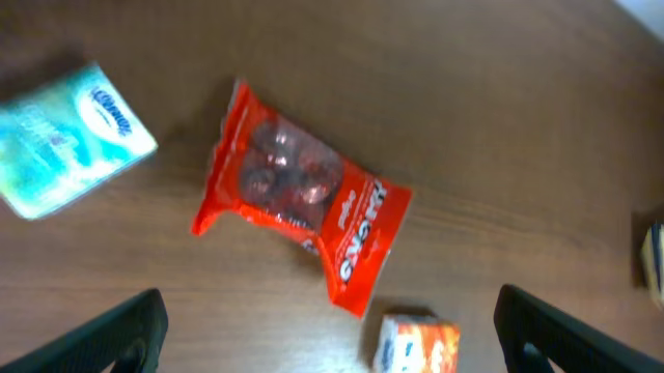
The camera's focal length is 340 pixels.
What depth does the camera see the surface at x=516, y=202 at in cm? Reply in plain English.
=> Somewhere near 39.9cm.
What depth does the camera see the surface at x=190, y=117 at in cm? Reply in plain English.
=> Somewhere near 23.5cm.
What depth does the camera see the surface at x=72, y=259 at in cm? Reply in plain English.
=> Somewhere near 19.8cm.
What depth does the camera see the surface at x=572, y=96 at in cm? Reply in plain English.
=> Somewhere near 47.6cm.
